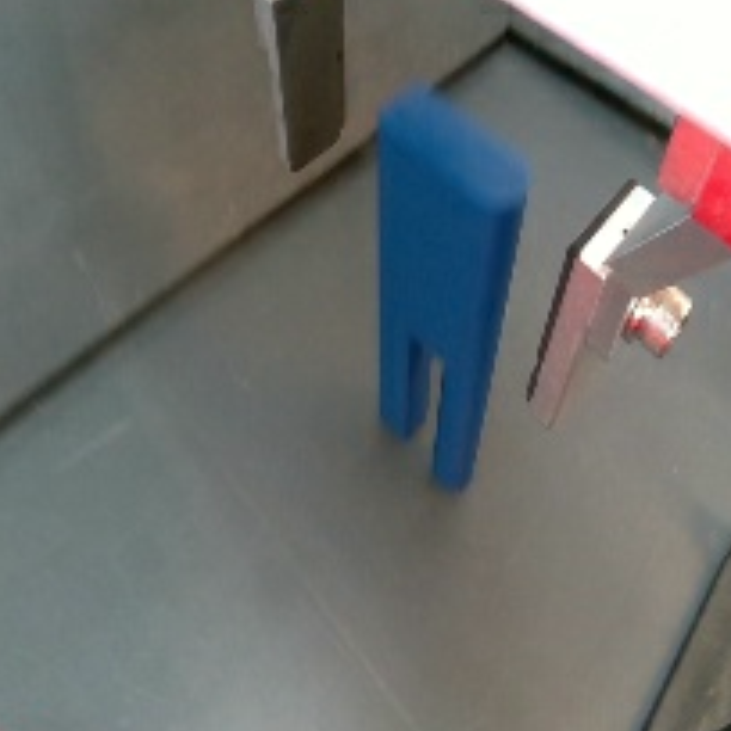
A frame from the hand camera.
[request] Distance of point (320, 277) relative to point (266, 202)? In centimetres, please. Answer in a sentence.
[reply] A straight line from point (266, 202) to point (320, 277) would be 3.7 centimetres long.
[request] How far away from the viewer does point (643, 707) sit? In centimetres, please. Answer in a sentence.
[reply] The range from the camera to point (643, 707) is 16.5 centimetres.
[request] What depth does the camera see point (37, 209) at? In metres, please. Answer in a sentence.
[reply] The range from the camera to point (37, 209) is 0.212 metres.
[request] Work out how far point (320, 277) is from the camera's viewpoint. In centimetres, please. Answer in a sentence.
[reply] Relative to the camera, point (320, 277) sits at a depth of 24.9 centimetres.
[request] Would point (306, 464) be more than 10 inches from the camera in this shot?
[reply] no
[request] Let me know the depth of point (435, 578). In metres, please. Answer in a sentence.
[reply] The depth of point (435, 578) is 0.185 metres.
